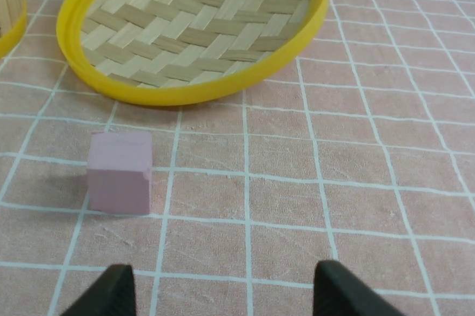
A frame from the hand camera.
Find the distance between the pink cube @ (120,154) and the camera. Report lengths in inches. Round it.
around 11 in
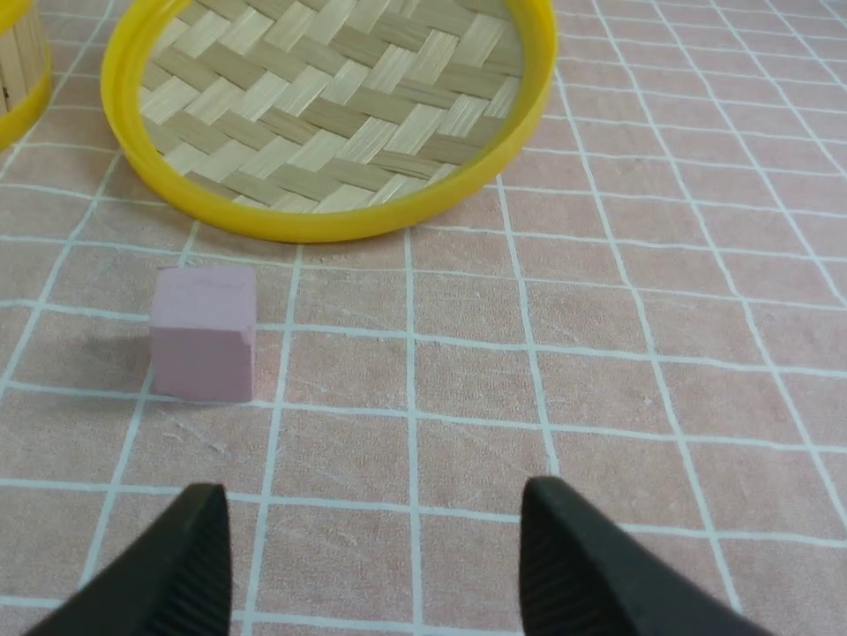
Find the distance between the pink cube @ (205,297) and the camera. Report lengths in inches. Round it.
around 11 in
